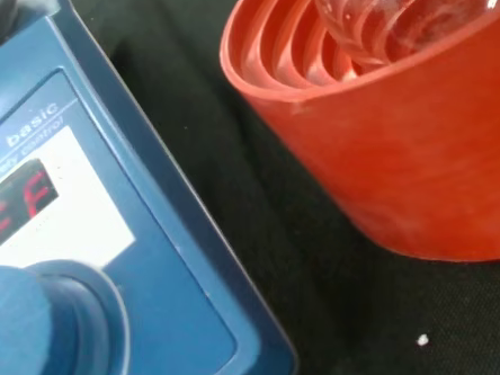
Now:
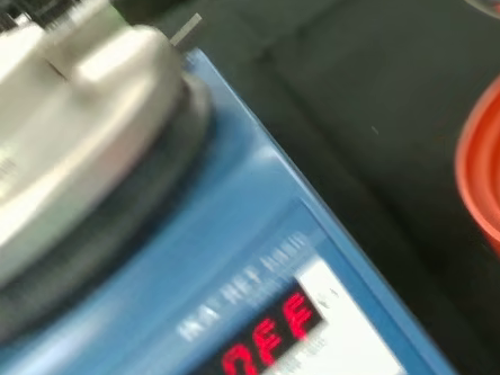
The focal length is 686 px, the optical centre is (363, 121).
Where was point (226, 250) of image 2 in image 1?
out of view
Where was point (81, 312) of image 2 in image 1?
out of view
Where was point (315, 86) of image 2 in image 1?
[183, 0]
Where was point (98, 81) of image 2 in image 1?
out of view
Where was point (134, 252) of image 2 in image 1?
out of view
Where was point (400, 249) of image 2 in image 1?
[227, 146]
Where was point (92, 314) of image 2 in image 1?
out of view
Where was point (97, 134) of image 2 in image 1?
out of view
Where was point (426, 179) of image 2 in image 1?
hidden
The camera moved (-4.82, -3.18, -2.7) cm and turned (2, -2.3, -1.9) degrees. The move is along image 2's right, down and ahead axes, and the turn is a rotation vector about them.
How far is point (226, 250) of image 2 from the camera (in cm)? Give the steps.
Match in image 1: out of view, so can't triangulate
Depth by eye ≈ 19.7 cm
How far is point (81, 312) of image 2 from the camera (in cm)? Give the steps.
Match in image 1: out of view, so can't triangulate
Depth by eye ≈ 20.9 cm
